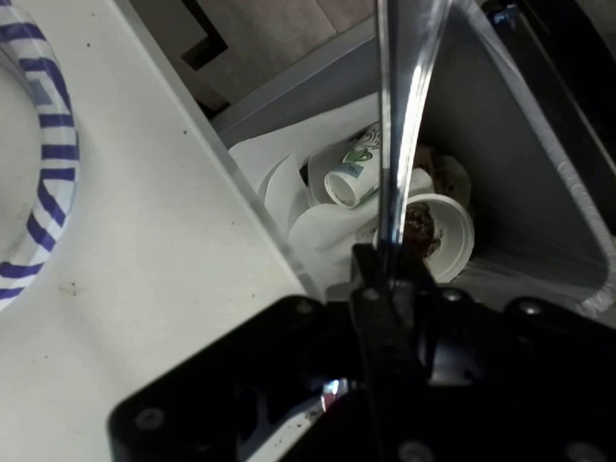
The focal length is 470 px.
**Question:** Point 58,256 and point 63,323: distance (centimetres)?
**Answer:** About 3.0 centimetres.

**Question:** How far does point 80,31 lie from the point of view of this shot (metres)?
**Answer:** That's 0.199 metres.

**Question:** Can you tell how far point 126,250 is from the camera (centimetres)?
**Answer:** Roughly 20.5 centimetres from the viewpoint.

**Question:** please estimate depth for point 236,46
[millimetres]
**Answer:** Somewhere near 1044 millimetres.

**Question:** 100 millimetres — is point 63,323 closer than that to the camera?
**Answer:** Nope.

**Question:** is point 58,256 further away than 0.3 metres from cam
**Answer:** Nope.

